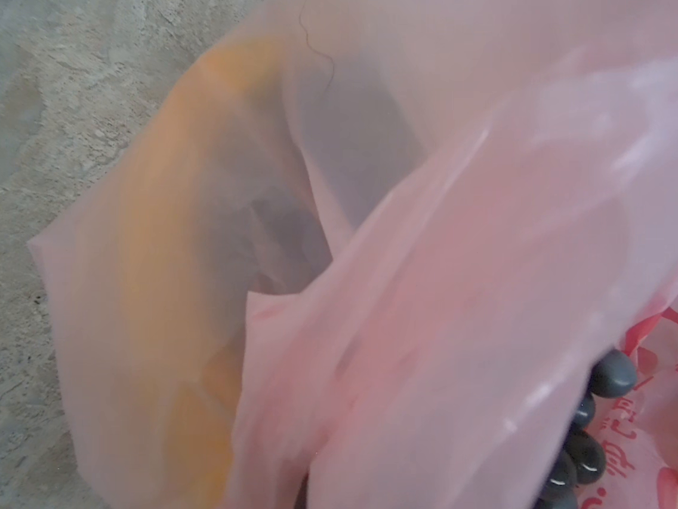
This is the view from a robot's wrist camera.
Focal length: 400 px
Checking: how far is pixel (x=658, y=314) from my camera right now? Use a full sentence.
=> Measured from the camera, pixel (x=658, y=314) is 20.1 cm away.
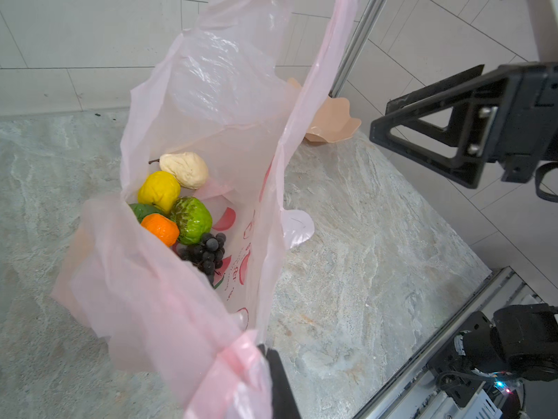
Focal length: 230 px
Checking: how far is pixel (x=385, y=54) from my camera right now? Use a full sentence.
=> Measured from the camera, pixel (x=385, y=54) is 78.0 cm away.
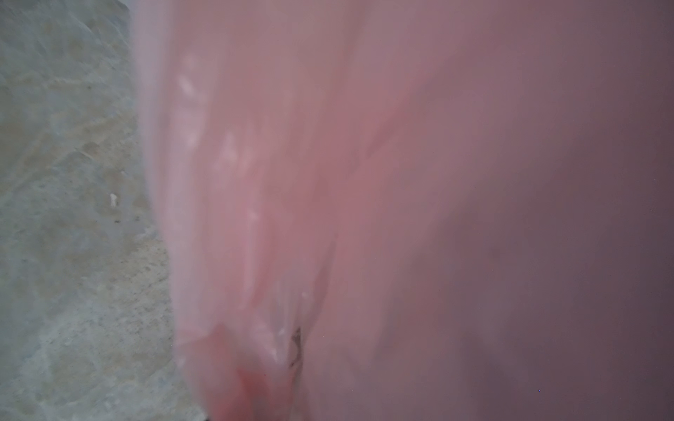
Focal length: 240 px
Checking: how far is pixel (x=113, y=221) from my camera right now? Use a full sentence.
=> Measured from the camera, pixel (x=113, y=221) is 9.6 cm away.
